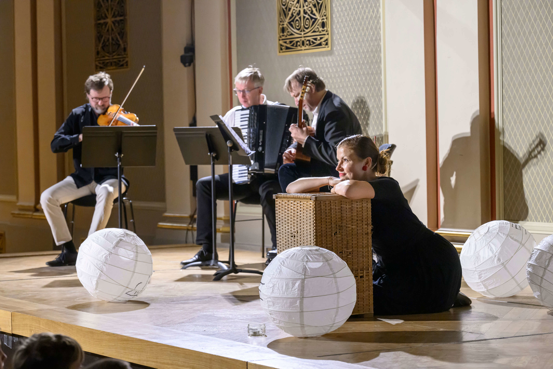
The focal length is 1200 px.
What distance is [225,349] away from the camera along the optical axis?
4.35 metres

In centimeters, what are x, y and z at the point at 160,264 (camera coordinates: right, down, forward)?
(-89, 61, 923)

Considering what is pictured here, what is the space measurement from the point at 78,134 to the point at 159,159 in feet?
12.8

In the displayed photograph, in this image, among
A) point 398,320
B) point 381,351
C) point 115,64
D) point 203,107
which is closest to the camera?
point 381,351

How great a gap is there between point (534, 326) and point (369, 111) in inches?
202

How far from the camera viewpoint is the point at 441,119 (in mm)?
8812

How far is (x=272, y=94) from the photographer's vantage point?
11.1 metres

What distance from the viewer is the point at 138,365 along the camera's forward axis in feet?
15.6

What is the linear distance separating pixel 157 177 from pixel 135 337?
357 inches

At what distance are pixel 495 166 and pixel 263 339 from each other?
4.18 meters

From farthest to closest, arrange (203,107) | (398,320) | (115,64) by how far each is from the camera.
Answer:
(115,64) > (203,107) > (398,320)

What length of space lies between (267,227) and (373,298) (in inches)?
227

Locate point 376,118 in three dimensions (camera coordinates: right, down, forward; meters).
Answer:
(0.82, -0.54, 9.87)

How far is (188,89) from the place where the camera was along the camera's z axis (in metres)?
12.2

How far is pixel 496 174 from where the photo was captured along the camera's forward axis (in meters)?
8.49

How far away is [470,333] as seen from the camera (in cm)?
479

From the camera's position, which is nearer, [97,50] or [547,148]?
[547,148]

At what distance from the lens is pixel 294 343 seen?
4.57m

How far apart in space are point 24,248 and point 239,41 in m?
5.36

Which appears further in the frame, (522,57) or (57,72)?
(57,72)

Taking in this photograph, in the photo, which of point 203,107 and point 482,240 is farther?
point 203,107

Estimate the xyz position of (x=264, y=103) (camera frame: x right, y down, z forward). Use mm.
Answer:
(-92, -637, 9437)

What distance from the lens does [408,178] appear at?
9227mm
